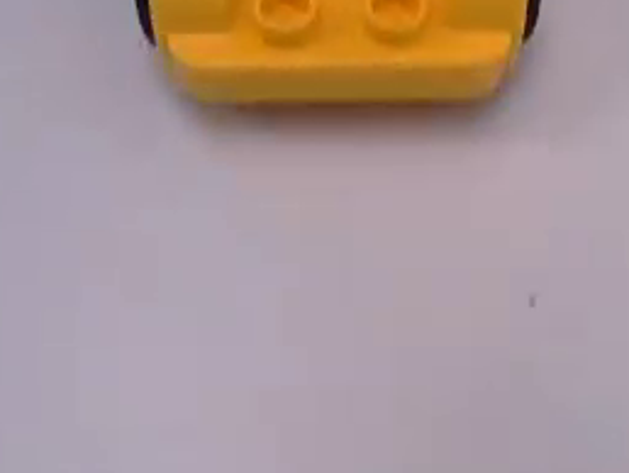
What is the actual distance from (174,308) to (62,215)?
0.02m

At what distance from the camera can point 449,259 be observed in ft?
0.48

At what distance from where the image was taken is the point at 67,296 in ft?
0.48

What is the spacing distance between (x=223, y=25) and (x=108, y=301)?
0.04 metres

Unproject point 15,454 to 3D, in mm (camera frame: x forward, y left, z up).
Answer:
(137, 41, -30)

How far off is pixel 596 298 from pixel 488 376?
0.069 ft

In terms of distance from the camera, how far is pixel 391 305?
0.471 feet

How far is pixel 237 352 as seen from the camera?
5.57 inches

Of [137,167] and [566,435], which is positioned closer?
[566,435]

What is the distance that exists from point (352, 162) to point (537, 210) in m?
0.03

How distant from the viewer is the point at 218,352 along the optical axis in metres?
0.14

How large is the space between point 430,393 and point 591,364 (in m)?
0.02

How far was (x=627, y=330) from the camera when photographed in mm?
140

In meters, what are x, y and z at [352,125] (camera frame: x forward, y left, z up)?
(0.157, -0.006, 0.018)

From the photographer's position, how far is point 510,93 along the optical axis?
0.519 feet

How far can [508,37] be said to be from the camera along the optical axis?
138 millimetres

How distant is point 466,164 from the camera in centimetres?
15.3

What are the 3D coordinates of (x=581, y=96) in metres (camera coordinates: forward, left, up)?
(0.158, -0.045, 0.024)

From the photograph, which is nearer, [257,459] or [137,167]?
[257,459]

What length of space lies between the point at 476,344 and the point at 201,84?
0.06 m
